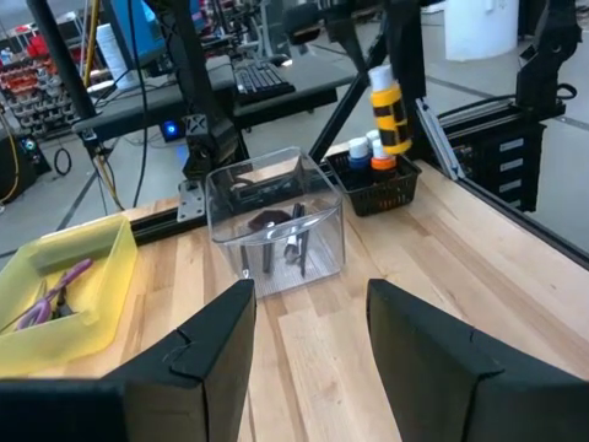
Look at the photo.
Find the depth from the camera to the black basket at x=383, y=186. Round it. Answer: 57 cm, roughly.
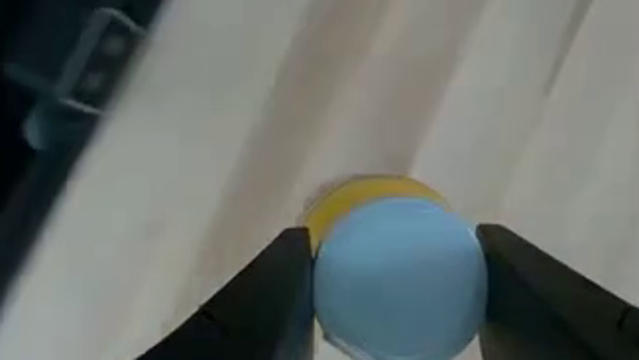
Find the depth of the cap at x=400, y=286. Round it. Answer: 10 cm, roughly.
